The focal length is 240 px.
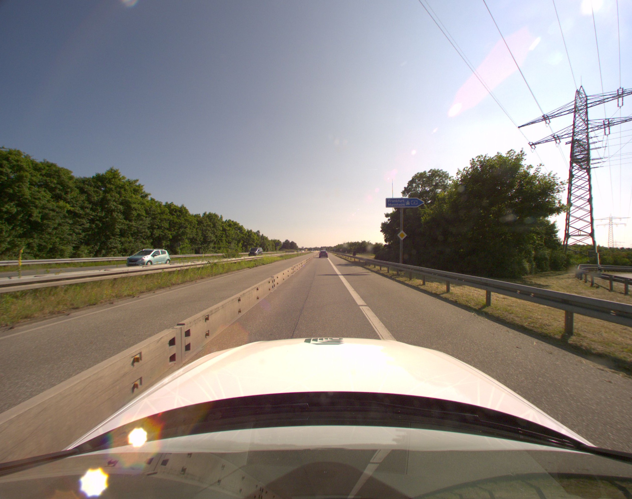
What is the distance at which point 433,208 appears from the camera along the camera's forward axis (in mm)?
24937

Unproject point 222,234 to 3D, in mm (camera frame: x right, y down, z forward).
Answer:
(-23235, -3247, 56030)

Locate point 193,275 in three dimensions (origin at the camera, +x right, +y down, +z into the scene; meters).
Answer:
(-6.86, 1.48, 12.75)

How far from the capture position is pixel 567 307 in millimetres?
4150

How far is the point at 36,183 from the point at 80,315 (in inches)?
889

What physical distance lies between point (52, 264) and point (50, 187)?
8.60 metres

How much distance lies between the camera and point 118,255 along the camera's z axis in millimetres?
27762

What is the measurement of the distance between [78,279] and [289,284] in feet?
23.3

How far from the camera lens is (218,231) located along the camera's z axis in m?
52.9

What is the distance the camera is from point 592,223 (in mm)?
41668

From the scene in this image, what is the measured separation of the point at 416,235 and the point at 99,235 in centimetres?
3579

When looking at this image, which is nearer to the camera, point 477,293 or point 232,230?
point 477,293

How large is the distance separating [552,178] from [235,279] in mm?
23840

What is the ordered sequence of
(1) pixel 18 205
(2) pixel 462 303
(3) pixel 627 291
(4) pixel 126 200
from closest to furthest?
1. (2) pixel 462 303
2. (3) pixel 627 291
3. (1) pixel 18 205
4. (4) pixel 126 200

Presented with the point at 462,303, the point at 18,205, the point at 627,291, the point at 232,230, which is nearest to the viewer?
the point at 462,303

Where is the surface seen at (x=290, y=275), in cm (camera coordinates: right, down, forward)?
(-174, 156, 1375)

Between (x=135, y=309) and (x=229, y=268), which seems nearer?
(x=135, y=309)

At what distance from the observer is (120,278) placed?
8518 millimetres

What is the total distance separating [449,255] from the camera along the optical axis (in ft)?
71.5

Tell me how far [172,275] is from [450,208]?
2113cm

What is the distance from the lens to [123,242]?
2871 cm

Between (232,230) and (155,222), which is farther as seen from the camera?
(232,230)

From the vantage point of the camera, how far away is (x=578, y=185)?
43.3 metres
